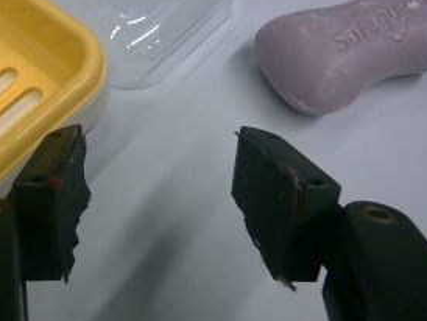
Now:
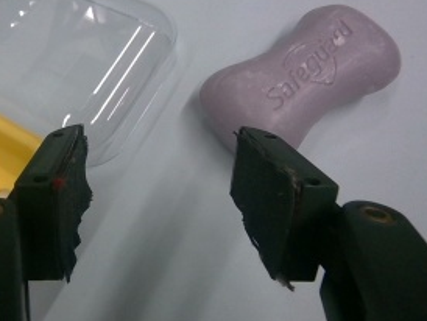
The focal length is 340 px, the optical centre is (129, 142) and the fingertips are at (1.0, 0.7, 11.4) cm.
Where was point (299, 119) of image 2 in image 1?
[363, 67]
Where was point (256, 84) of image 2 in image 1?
[321, 26]
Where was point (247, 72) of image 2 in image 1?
[313, 14]
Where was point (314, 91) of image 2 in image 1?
[381, 43]
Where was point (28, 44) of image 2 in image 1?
out of view
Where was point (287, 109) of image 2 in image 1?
[352, 53]
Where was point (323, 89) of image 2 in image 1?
[391, 44]
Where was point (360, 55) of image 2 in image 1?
out of view
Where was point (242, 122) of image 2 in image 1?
[300, 59]
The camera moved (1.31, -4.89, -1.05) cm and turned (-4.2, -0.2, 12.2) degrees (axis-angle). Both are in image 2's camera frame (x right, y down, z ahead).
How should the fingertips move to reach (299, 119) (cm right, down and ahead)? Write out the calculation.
In image 1: (363, 67)
Lens distortion: small
Corrected for the turn = (363, 67) rotated by (4.2, 0.2, -12.2) degrees = (346, -9)
Disparity in y = -9 - 119 = -128 px
Pixels from centre = -9 - 142 = -151 px
Depth = (focal length * move down - pixels from centre * move ahead) / disparity = (340 * (-4.89) - (-151) * (-1.05)) / (-128) = (-1662.6 - 158.55) / (-128) = -1821.15 / (-128) = 14.2 cm
Right of the camera = (x - centre x) * depth / focal length = (299 - 129) * 14.2 / 340 = 7.1 cm
Down from the camera = (y - centre y) * depth / focal length = (119 - 142) * 14.2 / 340 = -1.0 cm
Offset = (right, down, depth) - fingertips = (7.1, -1.0, 14.2) - (1.0, 0.7, 11.4) = (6.1, -1.7, 2.8) cm
Is that point where the fingertips would close? no
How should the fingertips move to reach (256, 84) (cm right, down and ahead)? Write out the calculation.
In image 1: (321, 26)
Lens distortion: small
Corrected for the turn = (321, 26) rotated by (4.2, 0.2, -12.2) degrees = (296, -43)
Disparity in y = -43 - 84 = -127 px
Pixels from centre = -43 - 142 = -185 px
Depth = (focal length * move down - pixels from centre * move ahead) / disparity = (340 * (-4.89) - (-185) * (-1.05)) / (-127) = (-1662.6 - 194.25) / (-127) = -1856.85 / (-127) = 14.6 cm
Right of the camera = (x - centre x) * depth / focal length = (256 - 129) * 14.6 / 340 = 5.5 cm
Down from the camera = (y - centre y) * depth / focal length = (84 - 142) * 14.6 / 340 = -2.5 cm
Offset = (right, down, depth) - fingertips = (5.5, -2.5, 14.6) - (1.0, 0.7, 11.4) = (4.5, -3.2, 3.2) cm
Is that point where the fingertips would close? no
